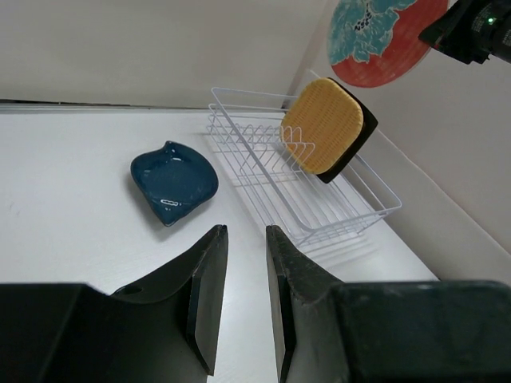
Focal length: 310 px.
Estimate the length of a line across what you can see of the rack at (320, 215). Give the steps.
Real size ≈ 53.6 cm
Opposite edges: (212, 90), (358, 236)
Size in pixels = √((358 − 212)² + (236 − 90)²) = 206 px
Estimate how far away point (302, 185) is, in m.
0.775
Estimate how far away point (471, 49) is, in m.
0.405
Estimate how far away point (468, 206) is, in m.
0.710
